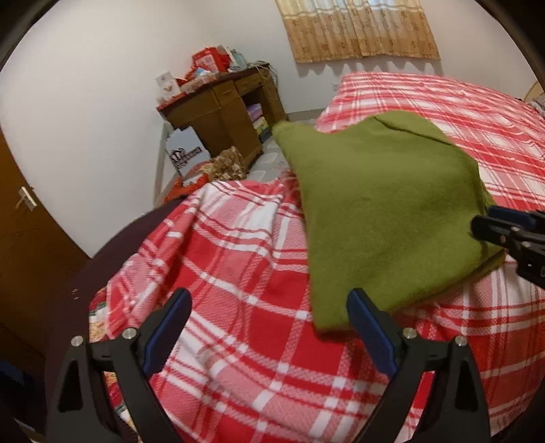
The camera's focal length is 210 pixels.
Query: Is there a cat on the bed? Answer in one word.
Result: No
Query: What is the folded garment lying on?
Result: It is lying on the patterned bedspread.
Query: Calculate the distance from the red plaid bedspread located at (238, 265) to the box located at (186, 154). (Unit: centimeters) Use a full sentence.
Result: A string stretched from the red plaid bedspread located at (238, 265) to the box located at (186, 154) would measure 168.7cm.
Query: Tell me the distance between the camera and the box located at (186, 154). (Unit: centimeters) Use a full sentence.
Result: The depth at the box located at (186, 154) is 158.0cm.
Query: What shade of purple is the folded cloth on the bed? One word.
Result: Green
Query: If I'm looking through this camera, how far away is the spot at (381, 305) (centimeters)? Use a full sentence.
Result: The estimated depth of the spot at (381, 305) from the camera is 10.1cm.
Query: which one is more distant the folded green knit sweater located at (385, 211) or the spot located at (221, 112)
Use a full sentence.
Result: Checking the folded green knit sweater located at (385, 211) against the spot located at (221, 112), the farther from the camera turns out to be the spot located at (221, 112).
